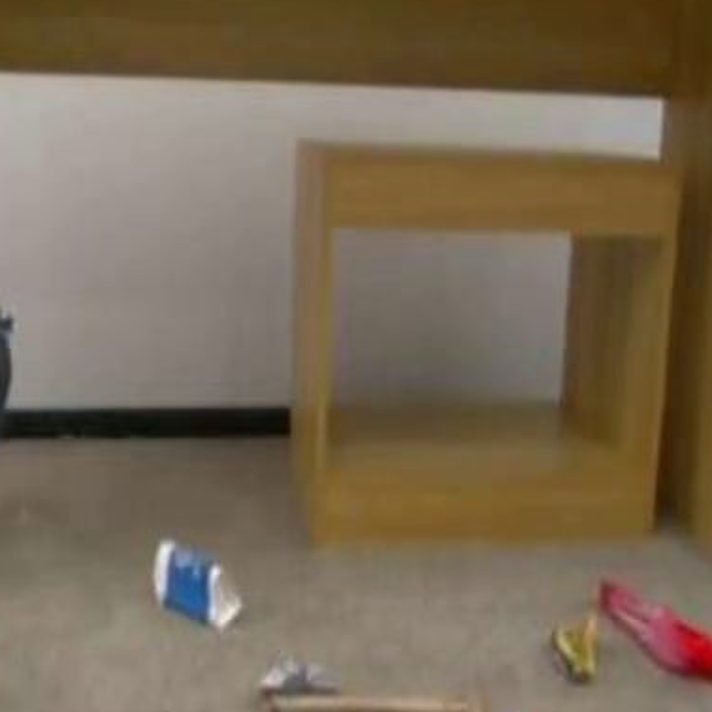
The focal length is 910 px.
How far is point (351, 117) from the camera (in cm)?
184.4
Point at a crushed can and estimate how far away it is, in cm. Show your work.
Pixel: (194, 586)
Opposite edges: (155, 568), (239, 605)
Span in the image = √((239 − 155)² + (605 − 568)²) = 92 px
Real span ≈ 12.8 cm
Distance = focal length × real span / span in the image = 910 × 12.8 / 92 = 126.6 cm
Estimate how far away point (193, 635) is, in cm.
119.9
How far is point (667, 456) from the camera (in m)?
1.604
